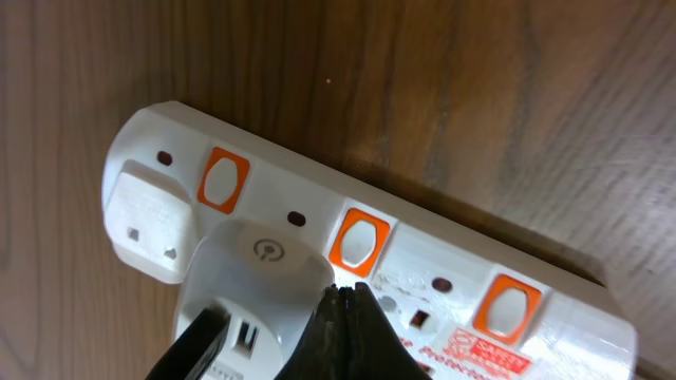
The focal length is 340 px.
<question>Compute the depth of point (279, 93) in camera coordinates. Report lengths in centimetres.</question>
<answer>Looks like 13.2 centimetres.</answer>
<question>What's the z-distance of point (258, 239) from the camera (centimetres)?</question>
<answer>It's 11.0 centimetres away.</answer>
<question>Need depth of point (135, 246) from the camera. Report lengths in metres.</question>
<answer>It's roughly 0.143 metres from the lens.</answer>
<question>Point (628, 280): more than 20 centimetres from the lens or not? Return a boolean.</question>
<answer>False</answer>
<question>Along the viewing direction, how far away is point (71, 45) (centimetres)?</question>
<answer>The depth is 15.2 centimetres.</answer>
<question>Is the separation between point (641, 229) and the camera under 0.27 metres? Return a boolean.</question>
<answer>True</answer>
